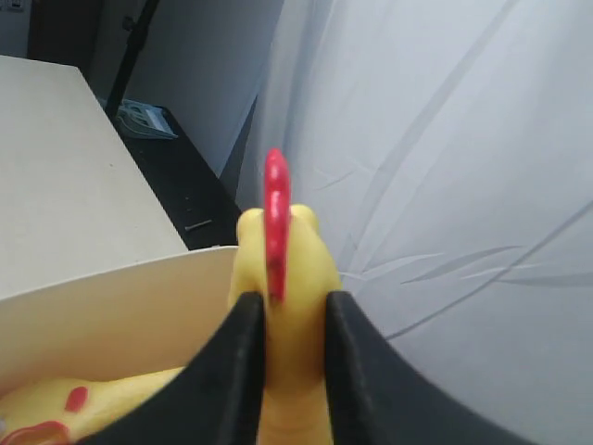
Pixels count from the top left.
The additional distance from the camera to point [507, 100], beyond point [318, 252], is 11in.
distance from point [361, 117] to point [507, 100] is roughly 7in
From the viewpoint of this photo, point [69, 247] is 18in away.
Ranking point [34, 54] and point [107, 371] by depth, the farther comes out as point [34, 54].
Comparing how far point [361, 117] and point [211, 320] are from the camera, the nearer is point [211, 320].
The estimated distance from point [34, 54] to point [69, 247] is 52in.
